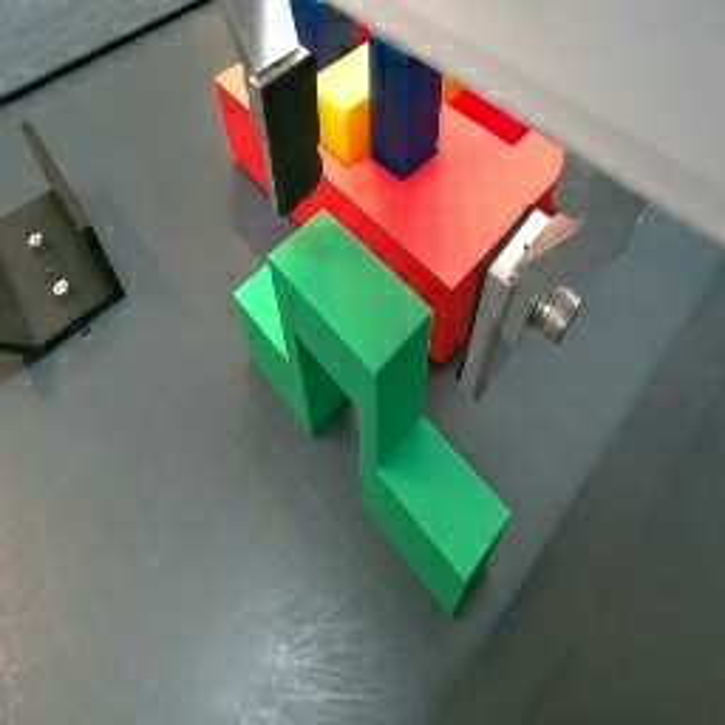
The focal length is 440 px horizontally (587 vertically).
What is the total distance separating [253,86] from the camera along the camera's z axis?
5.52 inches

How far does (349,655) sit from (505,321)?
144 millimetres

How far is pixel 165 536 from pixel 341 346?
5.40 inches

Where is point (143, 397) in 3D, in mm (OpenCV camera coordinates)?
(-129, 16, 268)

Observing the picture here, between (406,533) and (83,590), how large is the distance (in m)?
0.162

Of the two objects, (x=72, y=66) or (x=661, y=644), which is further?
(x=72, y=66)

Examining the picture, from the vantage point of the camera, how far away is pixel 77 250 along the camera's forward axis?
1.055 ft

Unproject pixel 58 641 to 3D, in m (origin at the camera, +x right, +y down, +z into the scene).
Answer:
(-0.141, 0.100, 0.209)

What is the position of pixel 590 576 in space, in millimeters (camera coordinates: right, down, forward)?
(99, 67, 183)

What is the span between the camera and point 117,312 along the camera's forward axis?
30.0cm

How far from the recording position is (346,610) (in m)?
0.210

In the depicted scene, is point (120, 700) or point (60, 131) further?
point (60, 131)

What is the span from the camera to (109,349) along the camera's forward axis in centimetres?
28.7

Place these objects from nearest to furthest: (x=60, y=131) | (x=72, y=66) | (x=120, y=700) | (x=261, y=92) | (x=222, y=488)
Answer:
(x=261, y=92) < (x=120, y=700) < (x=222, y=488) < (x=60, y=131) < (x=72, y=66)

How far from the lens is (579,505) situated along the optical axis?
21.3cm

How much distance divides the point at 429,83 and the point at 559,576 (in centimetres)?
19.8

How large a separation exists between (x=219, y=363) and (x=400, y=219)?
130mm

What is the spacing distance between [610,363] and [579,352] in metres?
0.018

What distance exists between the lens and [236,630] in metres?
0.208

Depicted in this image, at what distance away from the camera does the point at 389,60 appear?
0.764ft

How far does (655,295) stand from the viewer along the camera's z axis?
0.948 feet

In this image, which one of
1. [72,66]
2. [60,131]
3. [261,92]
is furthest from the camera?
[72,66]

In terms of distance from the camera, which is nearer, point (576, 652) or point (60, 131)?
point (576, 652)
